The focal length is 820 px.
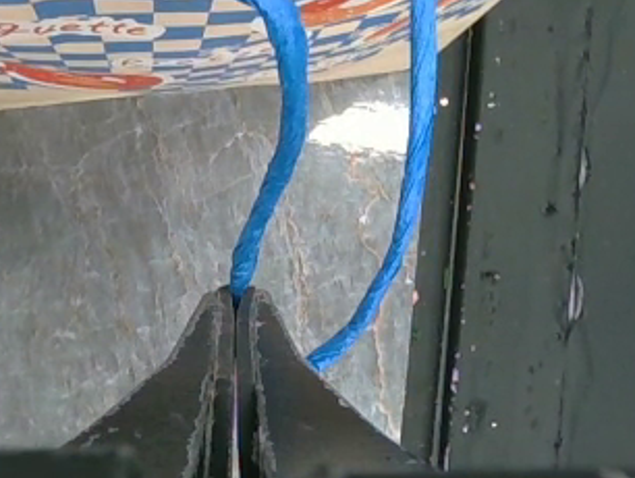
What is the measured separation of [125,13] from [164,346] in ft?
0.810

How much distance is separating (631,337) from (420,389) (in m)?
0.122

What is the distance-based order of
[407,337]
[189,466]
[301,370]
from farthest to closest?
[407,337]
[301,370]
[189,466]

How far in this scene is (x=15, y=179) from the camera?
1.307ft

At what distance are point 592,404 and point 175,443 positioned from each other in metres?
0.414

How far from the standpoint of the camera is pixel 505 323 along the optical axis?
0.448m

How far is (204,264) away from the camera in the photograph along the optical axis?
41.7 cm

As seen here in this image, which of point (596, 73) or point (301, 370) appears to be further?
point (596, 73)

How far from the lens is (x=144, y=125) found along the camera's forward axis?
0.413 metres

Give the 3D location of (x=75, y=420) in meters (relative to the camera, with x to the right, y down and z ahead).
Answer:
(-0.121, 0.091, 0.401)

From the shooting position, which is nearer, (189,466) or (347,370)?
(189,466)

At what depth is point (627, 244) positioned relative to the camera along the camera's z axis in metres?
0.463

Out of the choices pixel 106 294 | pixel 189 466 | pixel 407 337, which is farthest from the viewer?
pixel 407 337

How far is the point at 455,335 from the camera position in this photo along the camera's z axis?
44.5 centimetres

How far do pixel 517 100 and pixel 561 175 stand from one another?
0.155 feet

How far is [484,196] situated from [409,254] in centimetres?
5.2

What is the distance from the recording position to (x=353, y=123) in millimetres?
436

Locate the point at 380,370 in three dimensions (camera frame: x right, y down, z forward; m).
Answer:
(0.032, 0.069, 0.434)

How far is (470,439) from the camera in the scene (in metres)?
0.442

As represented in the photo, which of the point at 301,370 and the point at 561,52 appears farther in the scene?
the point at 561,52

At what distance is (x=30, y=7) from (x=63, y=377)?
25.8cm

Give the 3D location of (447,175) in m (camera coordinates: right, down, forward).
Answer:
(0.069, -0.035, 0.448)

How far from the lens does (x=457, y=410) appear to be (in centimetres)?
44.1
